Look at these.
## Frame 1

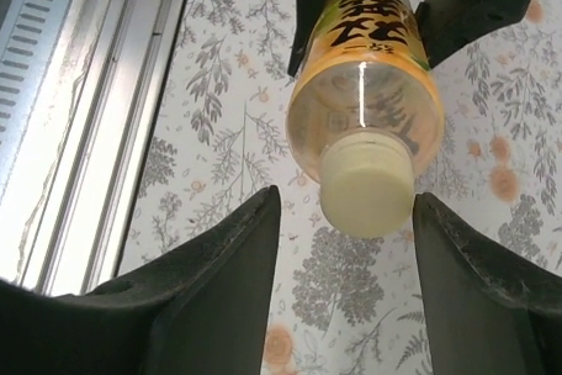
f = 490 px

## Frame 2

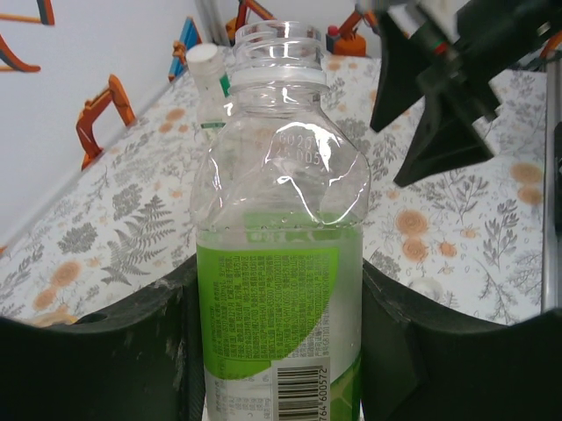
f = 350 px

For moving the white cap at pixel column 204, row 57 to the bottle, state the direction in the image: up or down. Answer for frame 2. Down
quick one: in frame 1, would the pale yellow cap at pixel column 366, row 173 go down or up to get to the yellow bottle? Up
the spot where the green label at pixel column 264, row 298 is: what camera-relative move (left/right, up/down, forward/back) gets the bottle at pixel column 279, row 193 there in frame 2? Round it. Left: 0 cm; down: 3 cm; forward: 0 cm
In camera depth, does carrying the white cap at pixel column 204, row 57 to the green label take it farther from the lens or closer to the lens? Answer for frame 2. Closer
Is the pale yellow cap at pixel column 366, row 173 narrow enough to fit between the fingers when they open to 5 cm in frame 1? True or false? True
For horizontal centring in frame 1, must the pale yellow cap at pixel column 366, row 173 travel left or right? Left
